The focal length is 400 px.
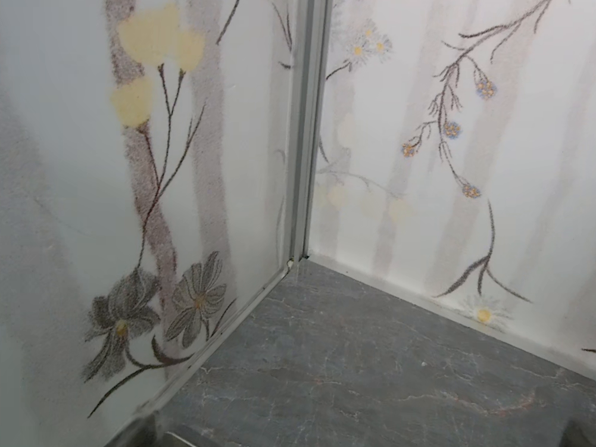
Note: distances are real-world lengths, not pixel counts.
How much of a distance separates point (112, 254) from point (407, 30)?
1.301 feet

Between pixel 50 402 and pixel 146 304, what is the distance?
104 millimetres

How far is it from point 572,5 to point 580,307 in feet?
1.18

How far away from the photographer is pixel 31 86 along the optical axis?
0.28 m

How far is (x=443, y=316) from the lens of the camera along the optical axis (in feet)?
1.83

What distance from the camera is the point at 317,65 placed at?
0.53m

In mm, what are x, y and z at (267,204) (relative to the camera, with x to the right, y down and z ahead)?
(-38, -27, 588)

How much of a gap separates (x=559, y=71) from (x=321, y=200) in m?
0.37

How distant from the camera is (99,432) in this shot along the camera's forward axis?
1.439 ft

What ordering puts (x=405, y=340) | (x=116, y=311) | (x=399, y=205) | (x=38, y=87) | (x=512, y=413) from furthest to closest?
(x=399, y=205) → (x=405, y=340) → (x=512, y=413) → (x=116, y=311) → (x=38, y=87)

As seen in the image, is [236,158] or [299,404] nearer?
[299,404]

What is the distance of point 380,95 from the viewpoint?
0.52 m

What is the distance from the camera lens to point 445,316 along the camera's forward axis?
21.95 inches

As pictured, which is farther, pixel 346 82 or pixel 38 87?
pixel 346 82

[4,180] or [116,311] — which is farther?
[116,311]

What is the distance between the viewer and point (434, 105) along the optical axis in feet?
1.61

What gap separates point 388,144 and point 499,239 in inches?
7.78

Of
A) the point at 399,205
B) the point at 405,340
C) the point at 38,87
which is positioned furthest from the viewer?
the point at 399,205

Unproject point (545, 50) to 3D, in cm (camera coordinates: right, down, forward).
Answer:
(28.0, -18.2, 40.6)

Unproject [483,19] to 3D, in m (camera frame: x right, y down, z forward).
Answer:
(0.215, -0.221, 0.425)

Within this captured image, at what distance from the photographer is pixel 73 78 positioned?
0.990ft

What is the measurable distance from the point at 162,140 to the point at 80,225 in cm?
9.8

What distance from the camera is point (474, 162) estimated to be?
0.49 meters
